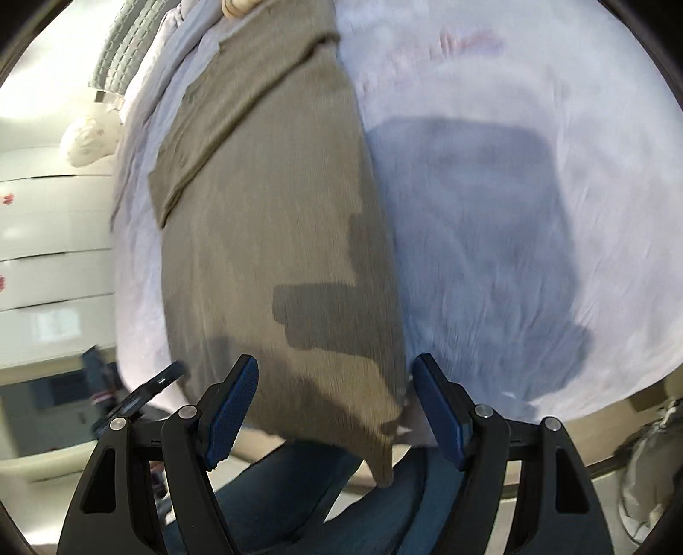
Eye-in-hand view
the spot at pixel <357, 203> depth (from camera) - 6 inches.
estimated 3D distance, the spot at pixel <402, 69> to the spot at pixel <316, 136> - 3 inches.
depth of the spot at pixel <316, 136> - 6 inches.
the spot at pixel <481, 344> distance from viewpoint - 5 inches.
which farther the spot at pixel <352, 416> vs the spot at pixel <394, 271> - The spot at pixel <352, 416>.
